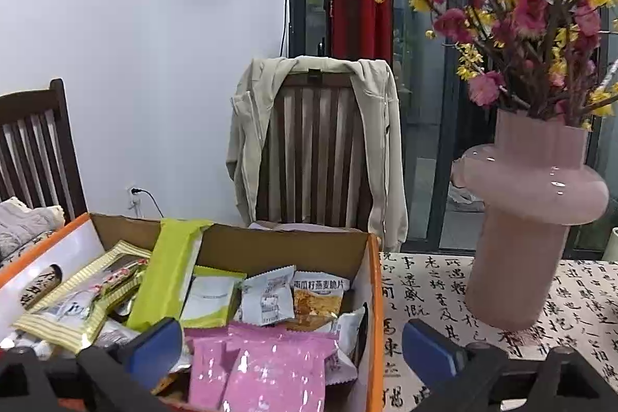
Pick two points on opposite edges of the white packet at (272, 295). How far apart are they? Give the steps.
Physical size ≈ 4.5 cm
Edges: (242, 295), (292, 296)
Apparent size = √((292 - 242)² + (296 - 295)²) = 50 px
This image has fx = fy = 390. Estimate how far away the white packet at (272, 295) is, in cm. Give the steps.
Depth = focal length × physical size / apparent size = 390 × 4.5 / 50 = 35.1 cm
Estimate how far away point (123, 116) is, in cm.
131.3
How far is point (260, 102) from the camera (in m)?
1.088
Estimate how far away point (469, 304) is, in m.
0.355
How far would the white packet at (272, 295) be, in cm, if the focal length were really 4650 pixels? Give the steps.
Depth = focal length × physical size / apparent size = 4650 × 4.5 / 50 = 418.5 cm
